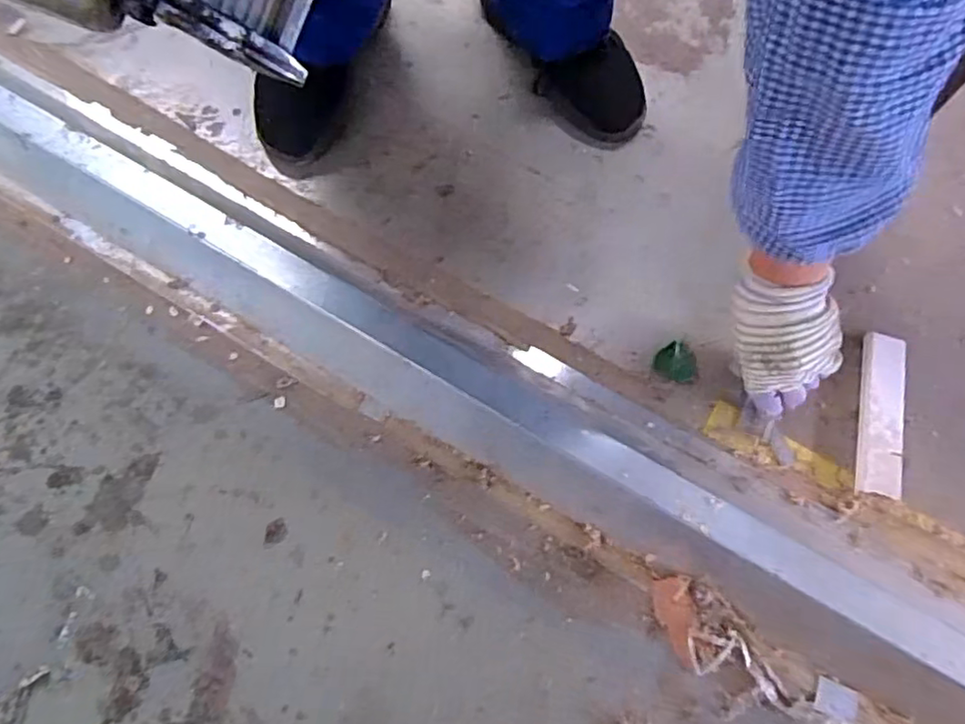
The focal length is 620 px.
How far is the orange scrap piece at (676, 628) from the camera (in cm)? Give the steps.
Edge pixels: (674, 575), (693, 671)
Physical size: about 7.4 cm
Size in the image = sqrt((693 - 674)^2 + (671 - 575)^2) = 98 px
Distance = focal length * physical size / size in the image = 620 * 7.4 / 98 = 46.8 cm
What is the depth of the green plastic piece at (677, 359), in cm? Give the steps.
Edge pixels: (651, 364), (697, 364)
Physical size: about 4.1 cm
Size in the image = 697 - 651 = 46 px
Distance = focal length * physical size / size in the image = 620 * 4.1 / 46 = 55.3 cm
